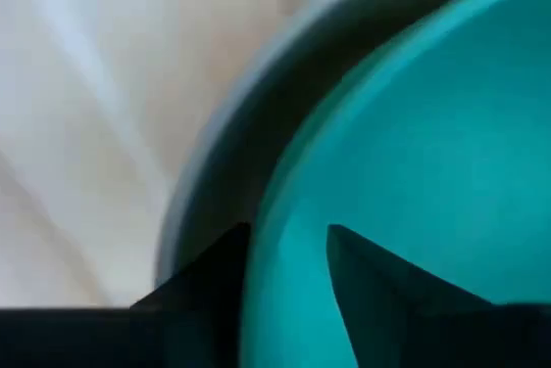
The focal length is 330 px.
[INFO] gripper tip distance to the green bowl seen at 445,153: 0.06 m
